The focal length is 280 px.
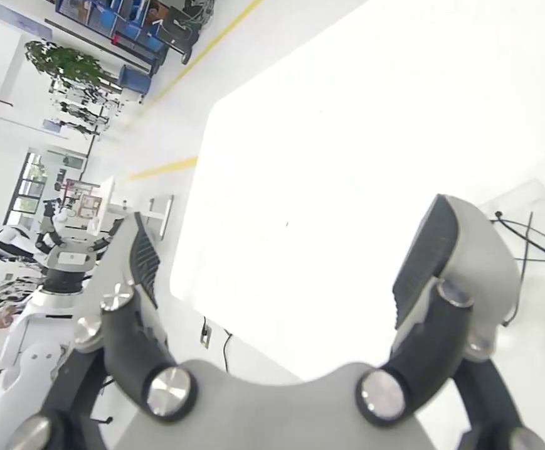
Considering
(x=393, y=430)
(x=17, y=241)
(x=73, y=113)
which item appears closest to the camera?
(x=393, y=430)

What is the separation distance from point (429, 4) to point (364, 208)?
28.9cm

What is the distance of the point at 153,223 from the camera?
3311 mm

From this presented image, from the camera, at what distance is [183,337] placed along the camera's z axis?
2215mm

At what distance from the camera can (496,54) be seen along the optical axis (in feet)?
0.896

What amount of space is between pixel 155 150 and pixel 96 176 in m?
2.719

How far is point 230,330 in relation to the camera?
558mm

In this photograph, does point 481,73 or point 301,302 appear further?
point 301,302

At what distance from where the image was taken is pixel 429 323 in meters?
0.073

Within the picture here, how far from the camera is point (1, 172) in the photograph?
17.817ft

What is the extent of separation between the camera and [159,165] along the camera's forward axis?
3.647 meters

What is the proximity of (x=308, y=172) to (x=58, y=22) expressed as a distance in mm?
5681

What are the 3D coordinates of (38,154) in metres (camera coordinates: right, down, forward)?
(-4.736, -1.466, 5.648)

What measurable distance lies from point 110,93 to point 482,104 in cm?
635.9

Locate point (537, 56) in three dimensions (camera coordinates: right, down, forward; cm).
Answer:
(25.5, -16.2, 24.6)

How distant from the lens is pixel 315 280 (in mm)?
418

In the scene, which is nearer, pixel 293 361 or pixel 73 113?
pixel 293 361
